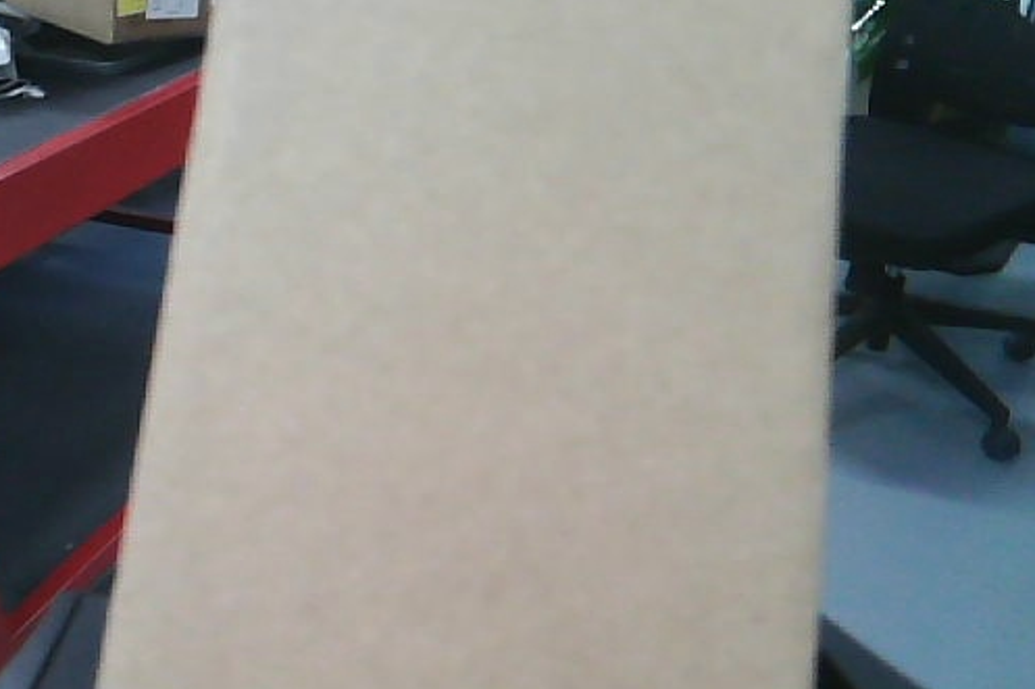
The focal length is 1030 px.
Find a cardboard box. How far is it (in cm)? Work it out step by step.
Pixel: (511, 390)
Opposite edges: (150, 391), (828, 432)
Size in the image = sqrt((828 - 150)^2 + (432 - 391)^2) = 679 px
Physical size: about 5.0 cm
Distance = focal length * physical size / size in the image = 1030 * 5.0 / 679 = 7.6 cm
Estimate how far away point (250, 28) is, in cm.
7.9
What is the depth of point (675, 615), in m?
0.07
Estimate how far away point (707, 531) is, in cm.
7.4
